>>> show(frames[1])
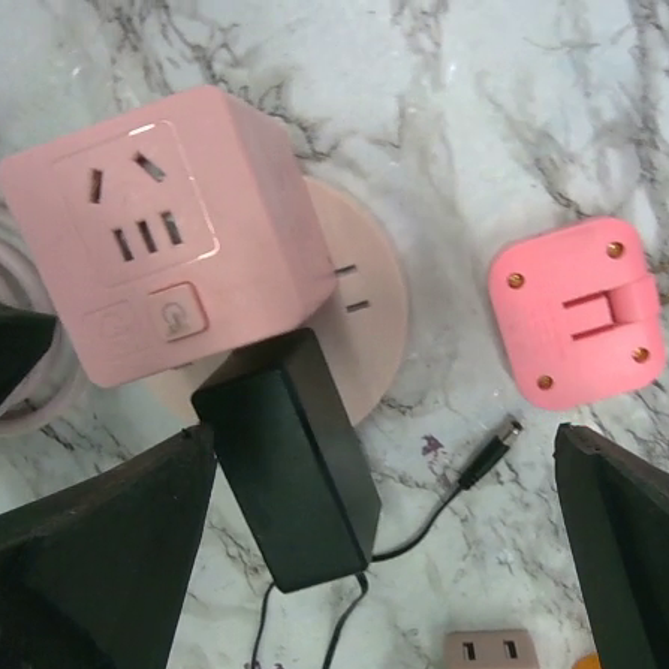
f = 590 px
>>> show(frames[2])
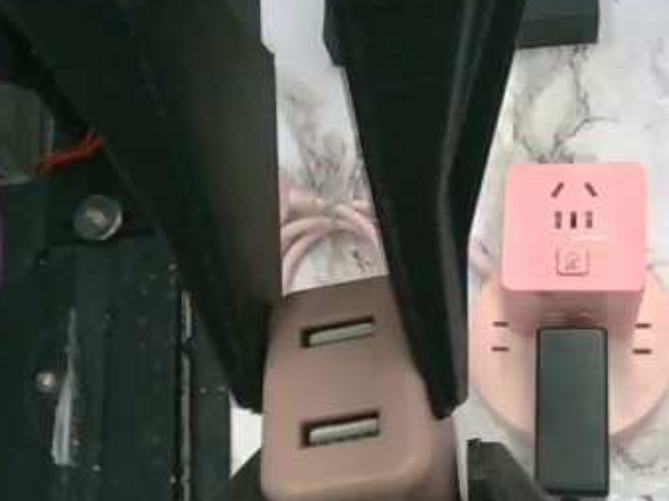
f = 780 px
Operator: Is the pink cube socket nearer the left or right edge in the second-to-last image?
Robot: left
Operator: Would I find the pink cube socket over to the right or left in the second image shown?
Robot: right
